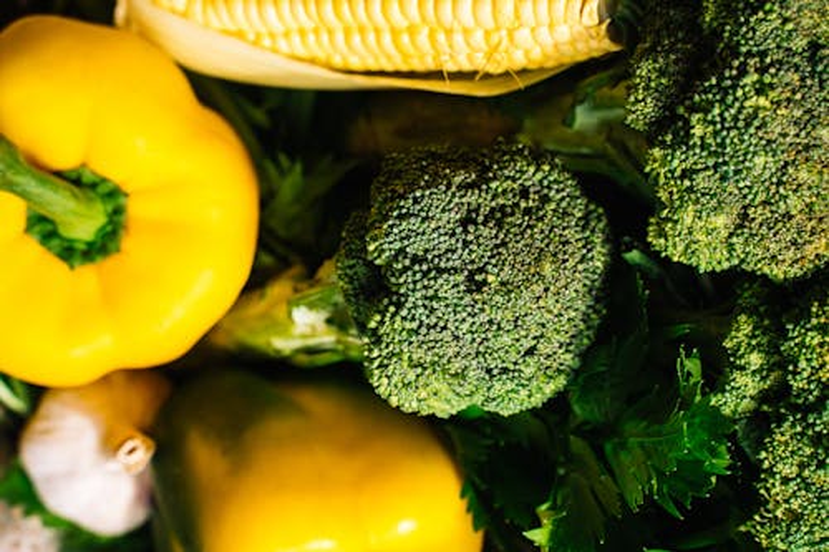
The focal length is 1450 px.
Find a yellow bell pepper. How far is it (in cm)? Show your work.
Position in the image: (302, 469)
Opposite edges: (156, 450), (458, 493)
Apparent span = sqrt((458 - 156)**2 + (493 - 450)**2) = 305 px
Physical span ~ 8.8 cm
Distance = focal length * physical span / apparent span = 1450 * 8.8 / 305 = 41.8 cm
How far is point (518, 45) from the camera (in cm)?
39.6
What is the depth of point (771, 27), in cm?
35.4
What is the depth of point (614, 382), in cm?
39.6
